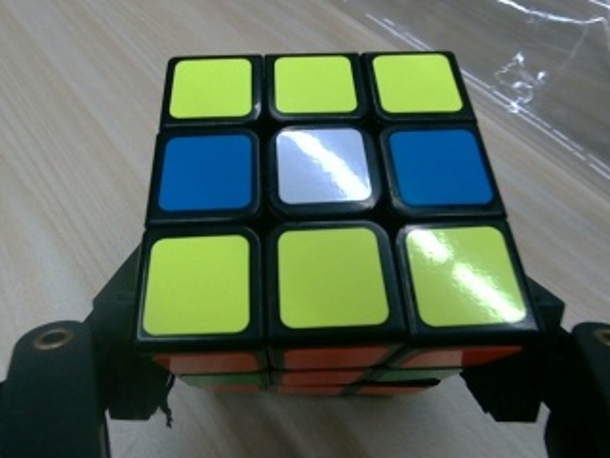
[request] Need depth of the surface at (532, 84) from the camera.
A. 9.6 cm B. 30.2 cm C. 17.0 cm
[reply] C.
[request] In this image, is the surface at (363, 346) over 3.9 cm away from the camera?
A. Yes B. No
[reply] A.
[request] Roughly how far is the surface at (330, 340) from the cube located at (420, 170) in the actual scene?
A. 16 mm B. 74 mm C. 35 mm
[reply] C.
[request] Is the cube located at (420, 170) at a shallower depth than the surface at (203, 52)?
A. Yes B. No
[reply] A.
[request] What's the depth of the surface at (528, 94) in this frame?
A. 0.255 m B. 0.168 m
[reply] B.
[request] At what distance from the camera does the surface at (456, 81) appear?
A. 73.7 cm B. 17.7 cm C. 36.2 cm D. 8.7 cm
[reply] D.
